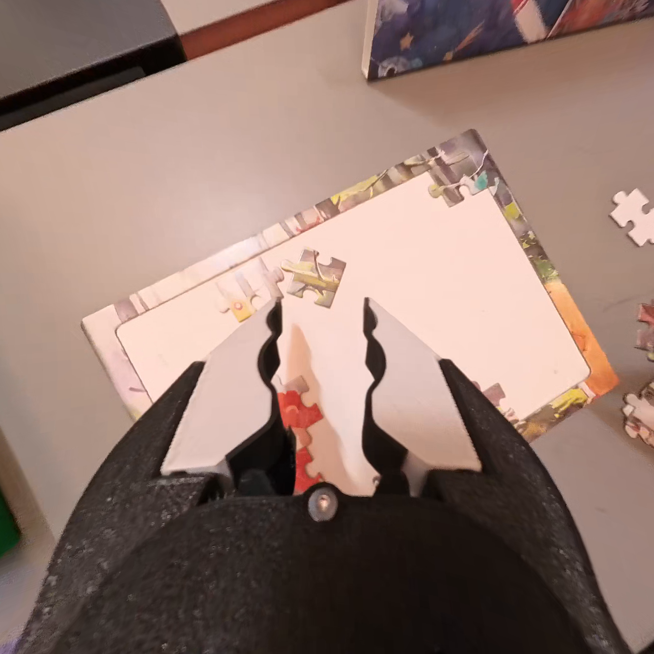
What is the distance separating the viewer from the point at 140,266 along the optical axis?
17.7 centimetres

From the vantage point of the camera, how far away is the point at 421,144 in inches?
7.87

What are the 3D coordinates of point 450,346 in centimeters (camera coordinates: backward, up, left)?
(-19.1, -1.4, -8.6)

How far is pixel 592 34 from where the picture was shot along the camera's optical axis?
0.218 metres

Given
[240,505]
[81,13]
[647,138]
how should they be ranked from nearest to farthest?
[240,505], [81,13], [647,138]

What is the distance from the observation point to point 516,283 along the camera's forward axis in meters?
0.199

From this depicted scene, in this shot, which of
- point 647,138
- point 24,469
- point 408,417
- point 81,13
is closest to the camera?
point 408,417

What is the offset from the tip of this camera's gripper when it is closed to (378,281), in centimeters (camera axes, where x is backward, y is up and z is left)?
(-3.7, 1.7, -3.5)

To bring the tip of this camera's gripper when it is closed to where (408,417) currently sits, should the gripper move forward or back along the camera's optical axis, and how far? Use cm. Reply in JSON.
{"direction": "back", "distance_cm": 8.0}

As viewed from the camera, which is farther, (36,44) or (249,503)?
(36,44)

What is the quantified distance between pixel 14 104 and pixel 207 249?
157mm

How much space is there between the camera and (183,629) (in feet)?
0.125

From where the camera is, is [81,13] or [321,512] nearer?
[321,512]

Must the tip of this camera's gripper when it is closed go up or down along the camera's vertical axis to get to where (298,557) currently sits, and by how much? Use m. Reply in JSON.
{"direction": "down", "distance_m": 0.052}

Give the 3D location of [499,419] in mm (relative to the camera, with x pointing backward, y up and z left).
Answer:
(-72, -25, -45)

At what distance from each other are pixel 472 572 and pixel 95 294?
0.221m

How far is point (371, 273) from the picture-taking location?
190 mm

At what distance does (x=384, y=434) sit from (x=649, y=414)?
255 millimetres

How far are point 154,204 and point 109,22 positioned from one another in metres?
0.129

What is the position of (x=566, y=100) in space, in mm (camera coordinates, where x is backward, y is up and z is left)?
(-213, 176, -186)

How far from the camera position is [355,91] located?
7.79 inches

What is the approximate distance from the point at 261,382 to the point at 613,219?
0.287 metres

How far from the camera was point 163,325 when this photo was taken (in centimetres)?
17.6

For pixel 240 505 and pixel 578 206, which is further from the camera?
pixel 578 206

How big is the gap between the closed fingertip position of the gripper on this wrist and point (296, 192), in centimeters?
8.9

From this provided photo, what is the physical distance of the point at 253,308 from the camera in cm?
18.1

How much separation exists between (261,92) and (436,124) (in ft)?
0.420
